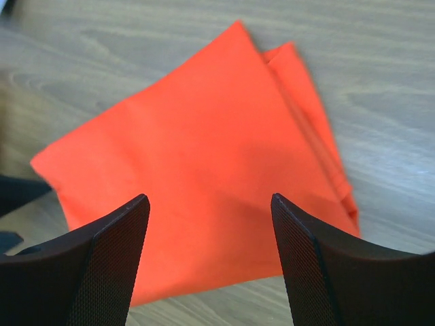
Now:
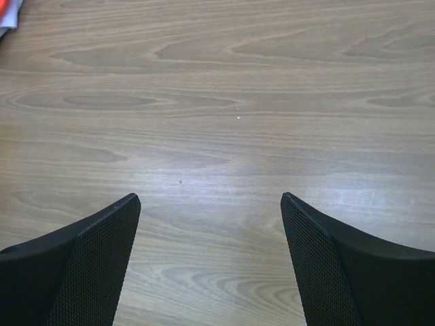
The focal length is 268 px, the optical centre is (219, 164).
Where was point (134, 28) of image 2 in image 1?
[199, 15]
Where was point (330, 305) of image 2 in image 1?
on the gripper
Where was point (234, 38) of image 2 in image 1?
[356, 77]
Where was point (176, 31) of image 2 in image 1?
[262, 38]
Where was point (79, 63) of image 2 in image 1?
[117, 54]
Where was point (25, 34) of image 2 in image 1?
out of view
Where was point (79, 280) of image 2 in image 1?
on the gripper
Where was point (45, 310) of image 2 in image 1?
on the gripper
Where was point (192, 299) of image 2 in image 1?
out of view
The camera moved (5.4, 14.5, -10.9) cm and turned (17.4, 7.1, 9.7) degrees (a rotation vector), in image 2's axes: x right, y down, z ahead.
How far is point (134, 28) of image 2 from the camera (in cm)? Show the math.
In image 1: (199, 15)
Lens distortion: small
With the camera's turn undone = (199, 15) rotated by (-17.4, -7.1, -9.7) degrees = (153, 114)
Parallax in y = 114 - 28 = 86 px
Pixels from centre = 114 - 164 = -50 px
Depth = (focal length * move down - pixels from centre * move ahead) / parallax = (268 * 14.5 - (-50) * (-10.9)) / 86 = (3886 - 545) / 86 = 3341 / 86 = 38.8 cm
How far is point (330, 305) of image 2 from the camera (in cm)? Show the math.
In image 1: it moves with the camera, so can't triangulate
Depth: about 8.5 cm
